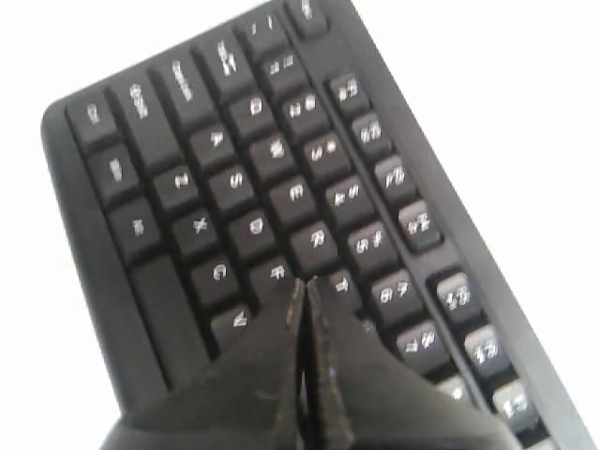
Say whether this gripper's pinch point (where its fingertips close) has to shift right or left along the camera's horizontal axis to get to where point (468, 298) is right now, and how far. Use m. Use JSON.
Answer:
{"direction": "right", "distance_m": 0.058}

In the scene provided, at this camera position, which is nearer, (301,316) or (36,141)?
(301,316)

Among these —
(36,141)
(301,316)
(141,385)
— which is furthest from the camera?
(36,141)

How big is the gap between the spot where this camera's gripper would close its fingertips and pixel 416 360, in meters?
0.06

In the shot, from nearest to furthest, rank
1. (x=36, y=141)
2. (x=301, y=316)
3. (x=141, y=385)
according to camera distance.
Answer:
(x=301, y=316) → (x=141, y=385) → (x=36, y=141)

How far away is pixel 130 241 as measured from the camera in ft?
0.57

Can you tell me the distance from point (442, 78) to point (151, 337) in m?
0.16

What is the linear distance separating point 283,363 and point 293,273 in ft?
0.31

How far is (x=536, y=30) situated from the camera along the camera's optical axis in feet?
0.68

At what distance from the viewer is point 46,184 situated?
198mm

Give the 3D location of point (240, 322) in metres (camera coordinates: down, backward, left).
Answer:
(0.042, -0.165, 0.021)

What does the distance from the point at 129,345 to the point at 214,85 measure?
0.10 metres

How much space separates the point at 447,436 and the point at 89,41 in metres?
0.22

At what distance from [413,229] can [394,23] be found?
0.329 ft

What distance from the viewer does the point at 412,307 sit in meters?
0.16

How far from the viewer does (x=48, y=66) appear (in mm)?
210

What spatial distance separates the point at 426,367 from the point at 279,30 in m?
0.14

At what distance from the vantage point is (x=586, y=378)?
0.18 metres

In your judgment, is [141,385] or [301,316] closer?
[301,316]

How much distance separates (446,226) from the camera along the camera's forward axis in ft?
0.56

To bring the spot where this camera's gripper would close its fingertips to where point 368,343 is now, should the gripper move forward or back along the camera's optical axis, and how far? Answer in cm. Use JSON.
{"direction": "back", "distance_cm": 3.8}

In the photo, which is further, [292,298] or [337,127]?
[337,127]

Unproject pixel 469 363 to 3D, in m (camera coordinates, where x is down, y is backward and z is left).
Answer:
(0.054, -0.160, -0.058)

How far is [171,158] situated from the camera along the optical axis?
180 millimetres

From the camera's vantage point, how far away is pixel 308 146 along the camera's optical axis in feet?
0.58

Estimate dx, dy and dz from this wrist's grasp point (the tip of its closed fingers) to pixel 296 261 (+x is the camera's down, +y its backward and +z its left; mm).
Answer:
(-14, -49, 3)

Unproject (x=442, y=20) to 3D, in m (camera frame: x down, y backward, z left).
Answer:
(-0.084, -0.210, -0.065)
